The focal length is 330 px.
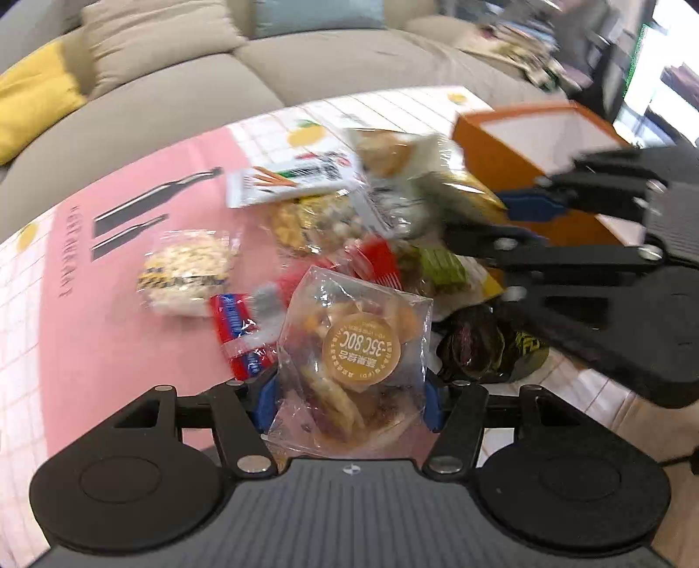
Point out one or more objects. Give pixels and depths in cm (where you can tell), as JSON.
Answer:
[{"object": "dark wrapped snack", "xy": [481, 341], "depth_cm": 23.2}, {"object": "orange box", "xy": [494, 161]}, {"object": "round gold label", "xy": [356, 356], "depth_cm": 12.5}, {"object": "puffed rice cake pack", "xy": [184, 273], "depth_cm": 26.4}]

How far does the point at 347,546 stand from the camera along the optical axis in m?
0.04

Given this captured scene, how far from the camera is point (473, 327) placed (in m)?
0.24

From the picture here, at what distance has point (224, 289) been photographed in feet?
0.90

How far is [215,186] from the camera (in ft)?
1.19

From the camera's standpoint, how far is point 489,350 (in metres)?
0.23

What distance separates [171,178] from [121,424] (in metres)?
0.41

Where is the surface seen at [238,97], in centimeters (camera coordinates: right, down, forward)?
(-21.8, -37.4, 52.2)

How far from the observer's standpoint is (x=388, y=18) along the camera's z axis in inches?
37.04

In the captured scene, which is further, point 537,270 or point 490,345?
point 490,345

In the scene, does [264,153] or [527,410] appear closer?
[527,410]

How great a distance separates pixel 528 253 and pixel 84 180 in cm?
60.0

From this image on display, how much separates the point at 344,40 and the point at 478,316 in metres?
0.92

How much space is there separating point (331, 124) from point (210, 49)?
54.1cm

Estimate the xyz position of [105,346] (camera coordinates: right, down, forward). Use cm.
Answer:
(-23.1, 5.1, 23.8)

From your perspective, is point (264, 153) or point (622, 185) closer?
point (622, 185)

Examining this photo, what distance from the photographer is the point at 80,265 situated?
28.7 centimetres

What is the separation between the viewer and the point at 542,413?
0.08m
